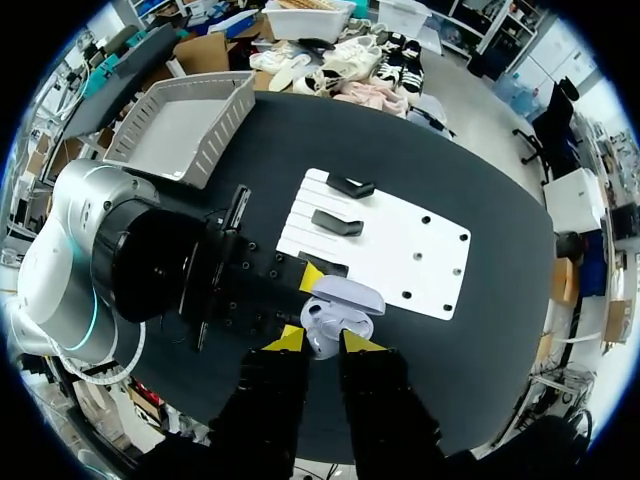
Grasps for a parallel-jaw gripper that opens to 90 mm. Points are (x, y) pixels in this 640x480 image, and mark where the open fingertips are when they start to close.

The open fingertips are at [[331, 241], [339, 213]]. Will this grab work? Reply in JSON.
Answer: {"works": true}

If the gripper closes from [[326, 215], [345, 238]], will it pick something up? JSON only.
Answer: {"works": false, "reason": "too_narrow"}

